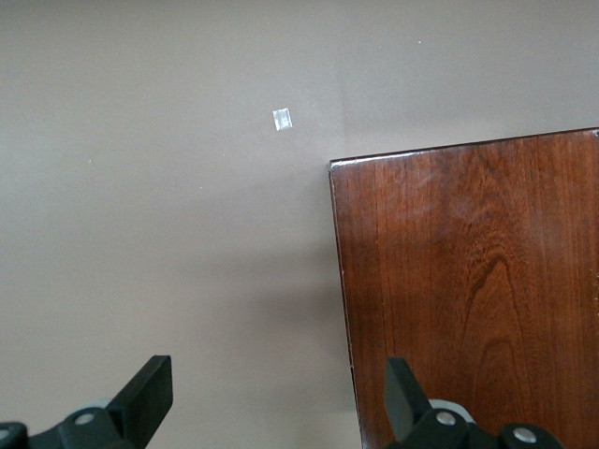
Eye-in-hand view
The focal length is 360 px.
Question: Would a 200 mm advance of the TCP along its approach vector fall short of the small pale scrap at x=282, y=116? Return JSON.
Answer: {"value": true}

